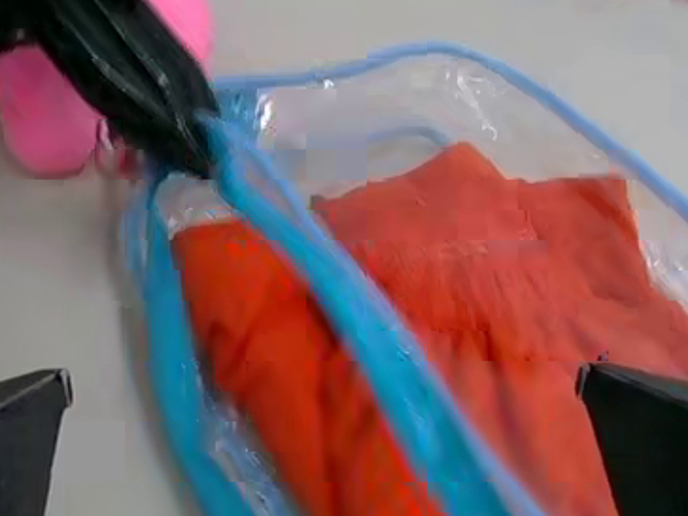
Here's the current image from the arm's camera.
What's the depth to the spot at <25, 118>? A rough figure will do.
Close to 0.27 m.

What's the depth to the spot at <326, 416>? A rough figure will do.
Close to 0.20 m.

What's the depth to the spot at <660, 341>? A rough figure will do.
Close to 0.27 m.

